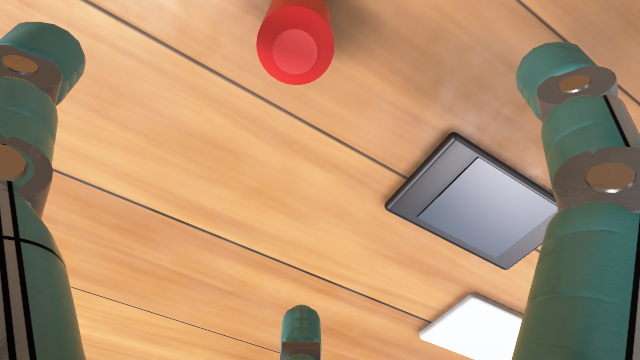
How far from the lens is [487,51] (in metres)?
0.234

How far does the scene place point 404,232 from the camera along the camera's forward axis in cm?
32.1

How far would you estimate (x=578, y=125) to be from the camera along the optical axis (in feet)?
0.264

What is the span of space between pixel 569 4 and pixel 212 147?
239 mm

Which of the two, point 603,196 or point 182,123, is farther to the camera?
point 182,123

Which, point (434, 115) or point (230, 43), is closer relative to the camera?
point (230, 43)

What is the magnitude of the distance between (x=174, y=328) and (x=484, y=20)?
0.390 m

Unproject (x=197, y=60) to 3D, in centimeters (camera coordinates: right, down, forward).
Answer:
(-7.5, -7.3, 23.3)

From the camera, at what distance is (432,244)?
33.0cm

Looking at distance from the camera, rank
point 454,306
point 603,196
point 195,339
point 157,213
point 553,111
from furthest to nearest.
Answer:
point 195,339 > point 454,306 > point 157,213 > point 553,111 > point 603,196

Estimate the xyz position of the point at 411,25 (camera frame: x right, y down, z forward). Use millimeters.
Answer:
(54, -91, 224)

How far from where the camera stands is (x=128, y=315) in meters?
0.380

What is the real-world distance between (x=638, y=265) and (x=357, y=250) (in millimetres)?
282

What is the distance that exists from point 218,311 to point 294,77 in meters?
0.283

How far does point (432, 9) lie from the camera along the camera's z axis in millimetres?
219

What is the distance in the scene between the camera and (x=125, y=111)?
0.252m

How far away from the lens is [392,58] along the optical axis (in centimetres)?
23.5

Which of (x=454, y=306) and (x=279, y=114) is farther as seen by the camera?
(x=454, y=306)

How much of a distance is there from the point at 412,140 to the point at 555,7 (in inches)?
4.42

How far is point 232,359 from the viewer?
43.1 cm

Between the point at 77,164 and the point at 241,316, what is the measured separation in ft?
0.684

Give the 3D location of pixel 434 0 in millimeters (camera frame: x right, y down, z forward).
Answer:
(65, -102, 216)

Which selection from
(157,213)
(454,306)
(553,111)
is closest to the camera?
(553,111)
